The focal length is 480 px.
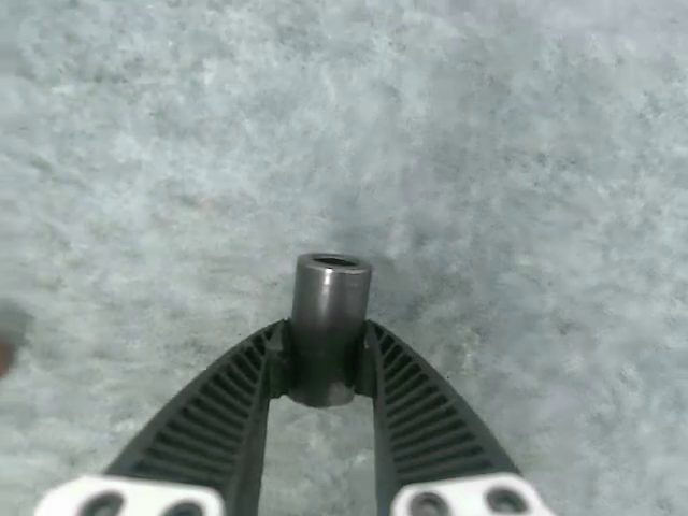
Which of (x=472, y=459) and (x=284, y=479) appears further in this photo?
(x=284, y=479)

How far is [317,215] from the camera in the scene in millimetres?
154

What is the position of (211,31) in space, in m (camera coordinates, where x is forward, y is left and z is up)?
(0.157, 0.046, 0.073)

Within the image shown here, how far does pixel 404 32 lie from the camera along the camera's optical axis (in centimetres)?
16.3

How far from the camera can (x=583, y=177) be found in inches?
6.41

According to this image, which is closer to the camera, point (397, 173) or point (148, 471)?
point (148, 471)

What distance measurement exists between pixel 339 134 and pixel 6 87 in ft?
0.339

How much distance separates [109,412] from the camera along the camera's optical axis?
5.54 inches

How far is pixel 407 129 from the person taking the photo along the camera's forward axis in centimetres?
15.9

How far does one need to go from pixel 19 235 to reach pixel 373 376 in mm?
114

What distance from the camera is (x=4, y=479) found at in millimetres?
136

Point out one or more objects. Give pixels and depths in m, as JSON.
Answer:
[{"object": "dark sleeve", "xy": [331, 306], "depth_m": 0.119}]

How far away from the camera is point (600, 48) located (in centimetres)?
16.9

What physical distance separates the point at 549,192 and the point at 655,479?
0.098m

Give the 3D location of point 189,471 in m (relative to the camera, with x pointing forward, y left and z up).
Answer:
(0.080, 0.027, -0.035)

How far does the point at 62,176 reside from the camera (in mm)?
148

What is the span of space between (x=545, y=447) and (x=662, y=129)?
0.376ft
